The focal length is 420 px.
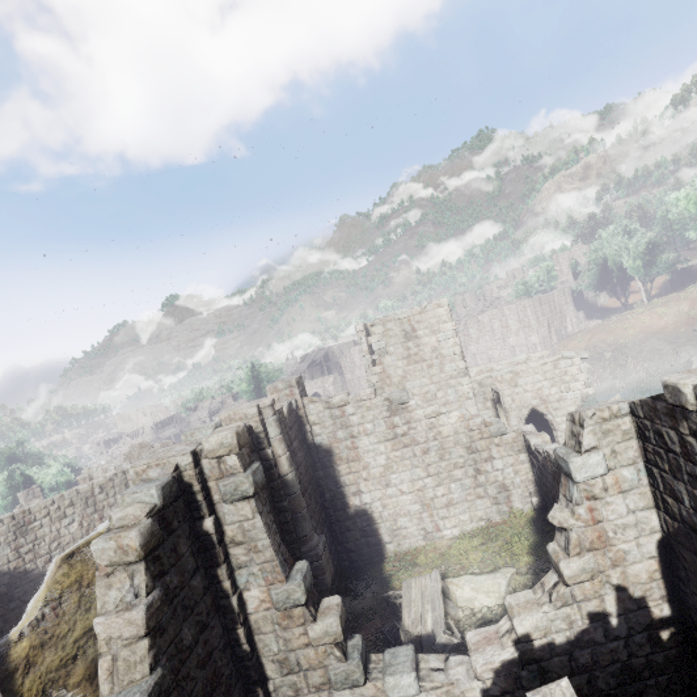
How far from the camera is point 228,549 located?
872 cm

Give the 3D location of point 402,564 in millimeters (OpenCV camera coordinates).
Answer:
(2253, 8741, 16741)

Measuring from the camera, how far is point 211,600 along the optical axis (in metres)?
8.22

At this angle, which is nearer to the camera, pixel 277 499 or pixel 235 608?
pixel 235 608

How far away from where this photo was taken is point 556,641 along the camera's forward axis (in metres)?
8.07

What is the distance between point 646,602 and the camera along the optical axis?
790 centimetres

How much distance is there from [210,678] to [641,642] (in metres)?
8.25

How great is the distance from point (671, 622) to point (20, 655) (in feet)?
52.9

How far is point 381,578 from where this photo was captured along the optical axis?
16.3 metres

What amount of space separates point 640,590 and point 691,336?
43417 millimetres

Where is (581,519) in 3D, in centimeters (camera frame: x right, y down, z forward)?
(458, 337, 793)

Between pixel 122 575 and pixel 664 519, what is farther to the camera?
pixel 664 519

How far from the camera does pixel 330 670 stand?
851 centimetres

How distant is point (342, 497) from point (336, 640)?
367 inches

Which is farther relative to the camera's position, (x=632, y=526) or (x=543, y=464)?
(x=543, y=464)

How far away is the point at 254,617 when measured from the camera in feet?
28.5

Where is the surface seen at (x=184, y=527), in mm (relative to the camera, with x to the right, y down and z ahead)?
(-3061, 3388, 8063)

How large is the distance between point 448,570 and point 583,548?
8449 millimetres

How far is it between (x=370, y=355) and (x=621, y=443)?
753 inches

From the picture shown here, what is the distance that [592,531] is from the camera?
7.92m

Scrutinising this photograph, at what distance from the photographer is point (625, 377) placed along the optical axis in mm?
37973

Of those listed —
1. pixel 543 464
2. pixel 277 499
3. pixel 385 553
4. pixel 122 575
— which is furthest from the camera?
pixel 385 553

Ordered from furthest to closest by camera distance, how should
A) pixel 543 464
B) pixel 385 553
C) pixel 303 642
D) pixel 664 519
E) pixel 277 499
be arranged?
pixel 385 553
pixel 543 464
pixel 277 499
pixel 303 642
pixel 664 519
